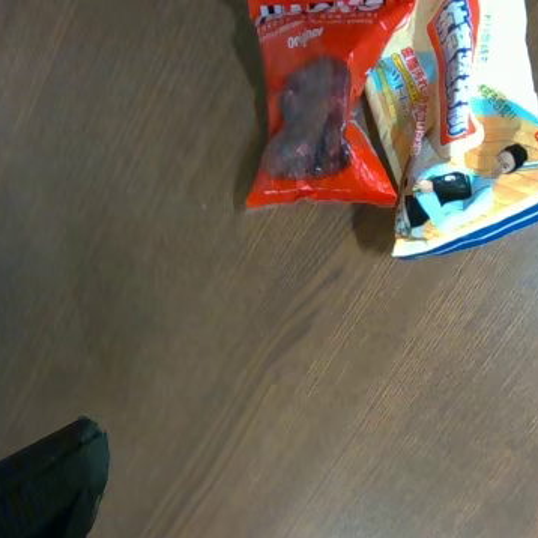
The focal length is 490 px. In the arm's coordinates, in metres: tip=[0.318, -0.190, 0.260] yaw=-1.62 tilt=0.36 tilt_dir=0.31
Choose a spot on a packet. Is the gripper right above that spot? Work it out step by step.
Packet: pixel (490, 173)
Spot straight below the gripper: (388, 283)
Error right in the picture ≈ 0.062 m
Error up in the picture ≈ 0.073 m
Picture right, in the arm's axes = (cos(yaw), sin(yaw)) = (cos(-1.62), sin(-1.62)) = (-0.049, -0.999)
Picture up, in the arm's axes = (-sin(yaw), cos(yaw)) = (0.999, -0.049)
Move = error right · picture right + error up · picture up = 0.062 · (-0.049, -0.999) + 0.073 · (0.999, -0.049) = (0.070, -0.066) m
Target = tip + move = (0.318, -0.190) + (0.070, -0.066) = (0.388, -0.256) m
Distance to move = √(0.070² + (-0.066)²) = 0.096 m
Lined up (within 0.02 m)? 0.096 ≥ 0.02, so no
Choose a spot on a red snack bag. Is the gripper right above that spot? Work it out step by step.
Red snack bag: pixel (323, 38)
Spot straight below the gripper: (388, 283)
Error right in the picture ≈ -0.038 m
Error up in the picture ≈ 0.153 m
Picture right, in the arm's axes = (cos(yaw), sin(yaw)) = (cos(-1.62), sin(-1.62)) = (-0.049, -0.999)
Picture up, in the arm's axes = (-sin(yaw), cos(yaw)) = (0.999, -0.049)
Move = error right · picture right + error up · picture up = -0.038 · (-0.049, -0.999) + 0.153 · (0.999, -0.049) = (0.155, 0.030) m
Target = tip + move = (0.318, -0.190) + (0.155, 0.030) = (0.473, -0.160) m
Distance to move = √(0.155² + 0.030²) = 0.158 m
Lined up (within 0.02 m)? 0.158 ≥ 0.02, so no
